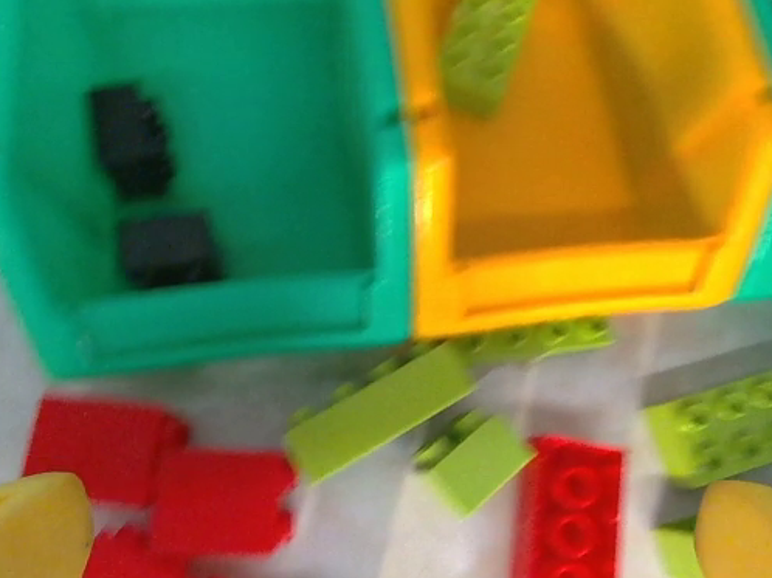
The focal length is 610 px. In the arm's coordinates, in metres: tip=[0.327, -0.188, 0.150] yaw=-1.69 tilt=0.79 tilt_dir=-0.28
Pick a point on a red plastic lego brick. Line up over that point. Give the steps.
Red plastic lego brick: at (565, 560)
Where the gripper would land: (333, 498)
Error right in the image ≈ 0.077 m
Error up in the image ≈ -0.019 m
Image right, in the arm's axes = (cos(yaw), sin(yaw)) = (cos(-1.69), sin(-1.69)) = (-0.119, -0.993)
Image up, in the arm's axes = (-sin(yaw), cos(yaw)) = (0.993, -0.119)
Move = error right * image right + error up * image up = 0.077 * (-0.119, -0.993) + (-0.019) * (0.993, -0.119) = (-0.028, -0.074) m
Goal = tip + move = (0.327, -0.188) + (-0.028, -0.074) = (0.299, -0.262) m
Length of the move = sqrt((-0.028)^2 + (-0.074)^2) = 0.079 m
Lined up already (within 0.02 m)? 0.079 >= 0.02, so no
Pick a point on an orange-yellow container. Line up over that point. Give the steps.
Orange-yellow container: at (617, 182)
Where the gripper would land: (333, 498)
Error right in the image ≈ 0.119 m
Error up in the image ≈ 0.132 m
Image right, in the arm's axes = (cos(yaw), sin(yaw)) = (cos(-1.69), sin(-1.69)) = (-0.119, -0.993)
Image up, in the arm's axes = (-sin(yaw), cos(yaw)) = (0.993, -0.119)
Move = error right * image right + error up * image up = 0.119 * (-0.119, -0.993) + 0.132 * (0.993, -0.119) = (0.117, -0.134) m
Goal = tip + move = (0.327, -0.188) + (0.117, -0.134) = (0.444, -0.322) m
Length of the move = sqrt(0.117^2 + (-0.134)^2) = 0.178 m
Lined up already (within 0.02 m)? 0.178 >= 0.02, so no
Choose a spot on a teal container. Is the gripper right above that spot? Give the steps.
Teal container: at (241, 17)
Where the gripper would land: (333, 498)
Error right in the image ≈ -0.049 m
Error up in the image ≈ 0.205 m
Image right, in the arm's axes = (cos(yaw), sin(yaw)) = (cos(-1.69), sin(-1.69)) = (-0.119, -0.993)
Image up, in the arm's axes = (-sin(yaw), cos(yaw)) = (0.993, -0.119)
Move = error right * image right + error up * image up = -0.049 * (-0.119, -0.993) + 0.205 * (0.993, -0.119) = (0.209, 0.024) m
Goal = tip + move = (0.327, -0.188) + (0.209, 0.024) = (0.536, -0.164) m
Length of the move = sqrt(0.209^2 + 0.024^2) = 0.210 m
Lined up (within 0.02 m)? 0.210 >= 0.02, so no
